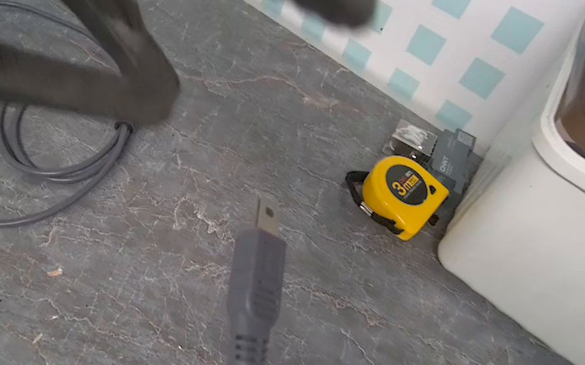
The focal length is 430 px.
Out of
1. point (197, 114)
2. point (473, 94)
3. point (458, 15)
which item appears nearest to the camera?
point (197, 114)

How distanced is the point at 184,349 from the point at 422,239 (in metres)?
0.201

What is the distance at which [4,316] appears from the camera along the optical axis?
239 millimetres

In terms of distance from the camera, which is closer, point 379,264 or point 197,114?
point 379,264

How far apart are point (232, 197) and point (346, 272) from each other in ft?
0.326

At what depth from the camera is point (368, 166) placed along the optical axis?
1.270 ft

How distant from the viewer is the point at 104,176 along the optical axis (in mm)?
305

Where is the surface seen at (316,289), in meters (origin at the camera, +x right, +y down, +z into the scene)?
(0.014, 0.070, 0.307)

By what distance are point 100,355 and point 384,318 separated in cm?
18.8

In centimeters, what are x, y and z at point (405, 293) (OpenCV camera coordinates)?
(7.9, 7.5, 32.5)

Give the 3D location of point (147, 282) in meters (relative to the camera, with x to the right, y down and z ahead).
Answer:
(-0.097, 0.062, 0.275)

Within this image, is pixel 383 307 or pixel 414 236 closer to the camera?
pixel 383 307

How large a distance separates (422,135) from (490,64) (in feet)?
0.330

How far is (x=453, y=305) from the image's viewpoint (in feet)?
1.084

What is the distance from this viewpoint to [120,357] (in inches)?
9.66

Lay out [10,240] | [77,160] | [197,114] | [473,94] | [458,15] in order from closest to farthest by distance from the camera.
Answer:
1. [10,240]
2. [77,160]
3. [197,114]
4. [458,15]
5. [473,94]

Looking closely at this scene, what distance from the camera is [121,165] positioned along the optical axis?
12.63 inches

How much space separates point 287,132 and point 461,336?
19.8 centimetres

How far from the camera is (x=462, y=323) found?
1.060ft

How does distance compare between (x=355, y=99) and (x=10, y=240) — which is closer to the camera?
(x=10, y=240)

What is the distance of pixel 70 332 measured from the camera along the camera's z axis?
24.5 centimetres

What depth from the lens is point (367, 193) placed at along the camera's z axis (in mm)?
346

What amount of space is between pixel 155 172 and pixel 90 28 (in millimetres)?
237
